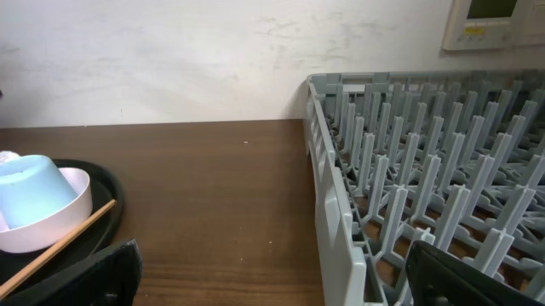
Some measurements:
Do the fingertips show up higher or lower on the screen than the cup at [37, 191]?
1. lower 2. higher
1

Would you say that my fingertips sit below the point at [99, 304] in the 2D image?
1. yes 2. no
2

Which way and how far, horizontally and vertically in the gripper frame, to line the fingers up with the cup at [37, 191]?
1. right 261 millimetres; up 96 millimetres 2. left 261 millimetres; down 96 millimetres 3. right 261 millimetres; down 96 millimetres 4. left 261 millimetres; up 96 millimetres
2

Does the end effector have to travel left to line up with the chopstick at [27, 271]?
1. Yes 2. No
1

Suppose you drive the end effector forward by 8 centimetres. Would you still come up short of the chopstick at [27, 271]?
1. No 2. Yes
2

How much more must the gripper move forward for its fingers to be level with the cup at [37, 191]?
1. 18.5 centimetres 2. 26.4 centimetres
1

